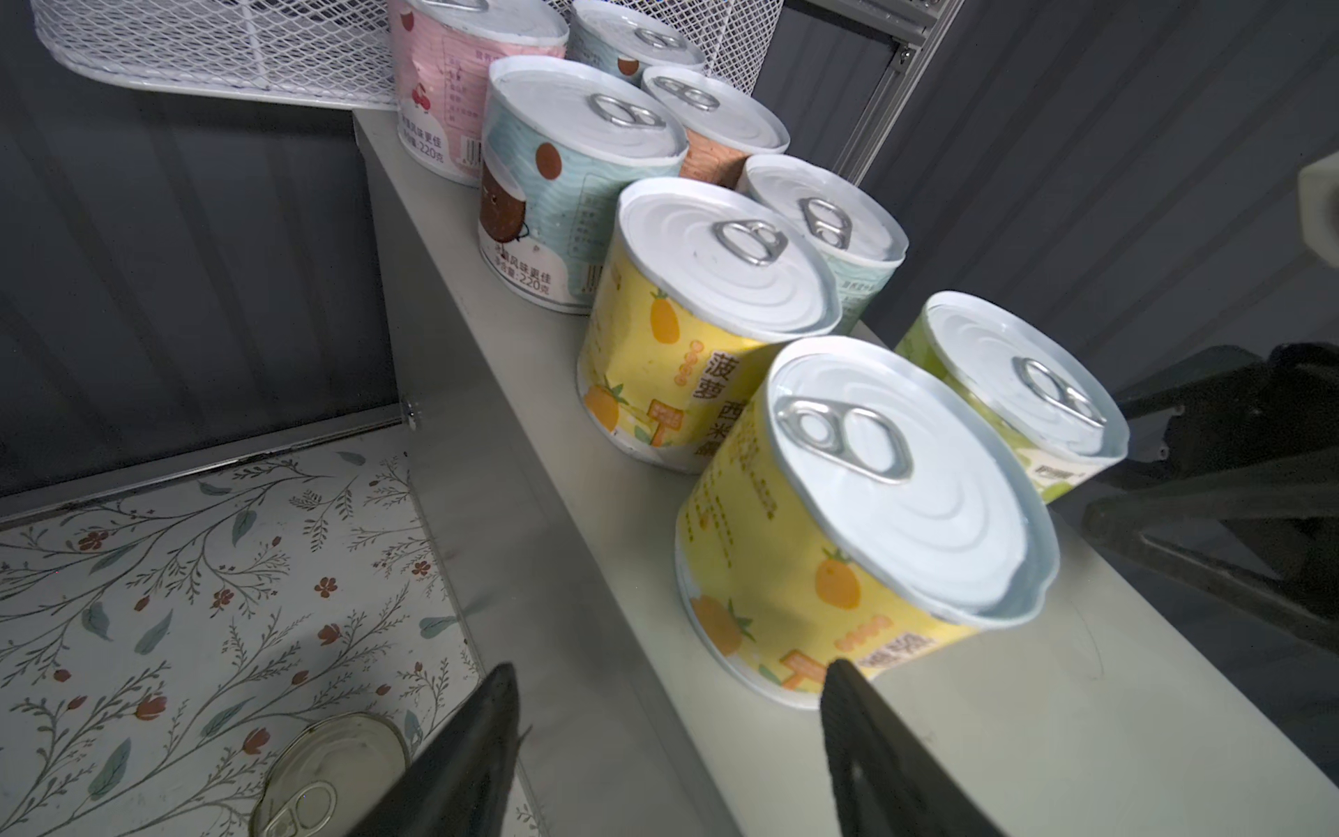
> To grasp the yellow tin located at (x=867, y=536), what opening width is needed?
9.4 cm
> Which sits in front relative to the camera, the pink-labelled tin located at (x=448, y=36) or the yellow tin located at (x=867, y=536)?
the yellow tin
> If you measured straight from the yellow tin located at (x=867, y=536) to the pink-labelled tin located at (x=448, y=36) with a ruler, what would you get?
22.8 cm
